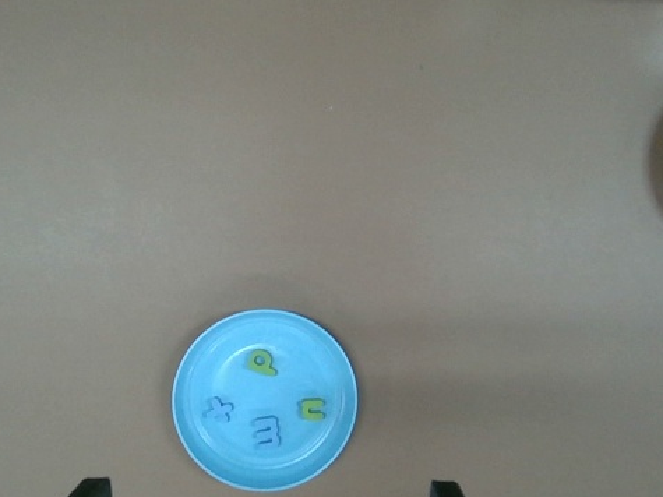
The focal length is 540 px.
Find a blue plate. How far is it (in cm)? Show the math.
Pixel: (264, 388)
Edges: (173, 400), (356, 400)
Size in pixels = 356 − 173 = 183 px
Physical size ≈ 19.8 cm
Distance from the camera = focal length × physical size ÷ size in pixels = 540 × 19.8 ÷ 183 = 58.4 cm
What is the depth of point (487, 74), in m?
0.609
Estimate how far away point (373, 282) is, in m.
0.612
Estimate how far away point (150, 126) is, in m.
0.584
